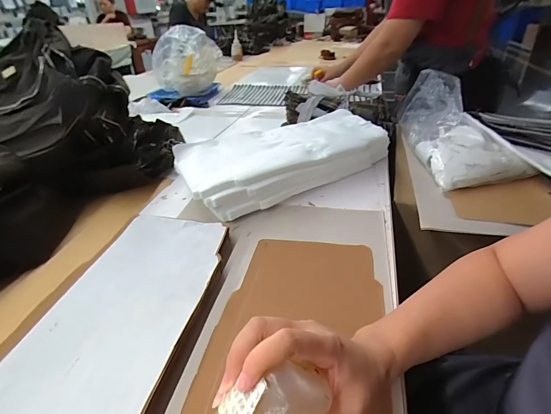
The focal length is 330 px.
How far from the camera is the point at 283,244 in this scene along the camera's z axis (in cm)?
52.0

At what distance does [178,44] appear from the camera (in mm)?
1162

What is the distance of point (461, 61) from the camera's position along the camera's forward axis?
3.421 ft

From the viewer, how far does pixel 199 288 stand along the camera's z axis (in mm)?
426

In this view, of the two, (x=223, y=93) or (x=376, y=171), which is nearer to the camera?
(x=376, y=171)

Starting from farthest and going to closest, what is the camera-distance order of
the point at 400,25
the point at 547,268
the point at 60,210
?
the point at 400,25
the point at 60,210
the point at 547,268

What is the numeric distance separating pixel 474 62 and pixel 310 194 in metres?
0.72

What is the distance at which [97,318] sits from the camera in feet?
1.26

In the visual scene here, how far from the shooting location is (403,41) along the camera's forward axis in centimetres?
94.5

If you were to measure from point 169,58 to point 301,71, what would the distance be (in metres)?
0.86

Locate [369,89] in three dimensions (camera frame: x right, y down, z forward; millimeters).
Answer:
(391, -487, 1368)

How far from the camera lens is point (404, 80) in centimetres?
110.5

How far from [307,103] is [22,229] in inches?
27.13

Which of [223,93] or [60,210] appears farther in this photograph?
[223,93]

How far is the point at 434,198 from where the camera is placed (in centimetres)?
63.1

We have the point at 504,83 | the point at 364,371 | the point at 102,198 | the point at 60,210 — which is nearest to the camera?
the point at 364,371

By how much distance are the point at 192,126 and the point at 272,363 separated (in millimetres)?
1018

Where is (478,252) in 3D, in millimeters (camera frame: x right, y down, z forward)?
(243, 55, 394)

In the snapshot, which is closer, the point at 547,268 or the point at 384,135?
the point at 547,268

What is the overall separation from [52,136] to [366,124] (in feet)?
2.04

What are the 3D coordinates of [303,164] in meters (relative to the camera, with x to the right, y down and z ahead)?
(0.052, -0.077, 0.603)

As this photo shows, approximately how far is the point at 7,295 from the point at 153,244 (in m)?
0.21

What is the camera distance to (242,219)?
0.57m
